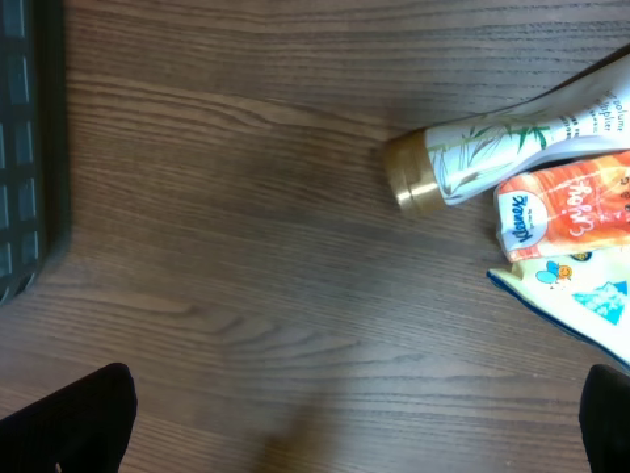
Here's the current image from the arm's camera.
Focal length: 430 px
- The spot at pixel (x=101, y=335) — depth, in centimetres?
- 37.5 cm
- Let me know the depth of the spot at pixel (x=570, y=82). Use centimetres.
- 24.1 cm
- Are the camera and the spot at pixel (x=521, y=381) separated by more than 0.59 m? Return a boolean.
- false
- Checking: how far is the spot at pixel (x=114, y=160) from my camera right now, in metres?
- 0.322 m
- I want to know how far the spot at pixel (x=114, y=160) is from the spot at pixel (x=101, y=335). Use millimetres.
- 153 mm
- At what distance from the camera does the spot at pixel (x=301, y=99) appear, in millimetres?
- 279 mm
